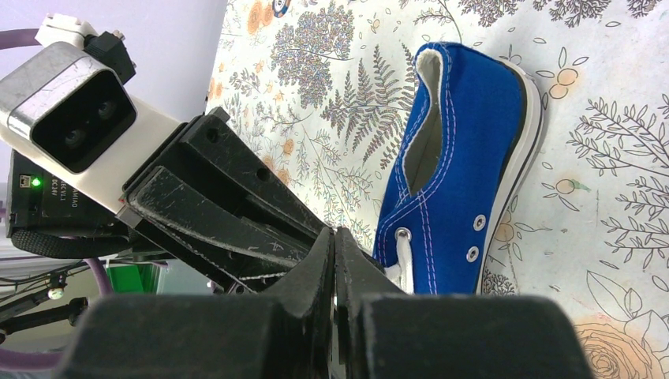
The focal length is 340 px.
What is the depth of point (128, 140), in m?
0.17
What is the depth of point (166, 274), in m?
0.76
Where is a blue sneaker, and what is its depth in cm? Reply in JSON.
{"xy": [470, 142], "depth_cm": 16.2}
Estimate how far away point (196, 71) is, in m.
0.66
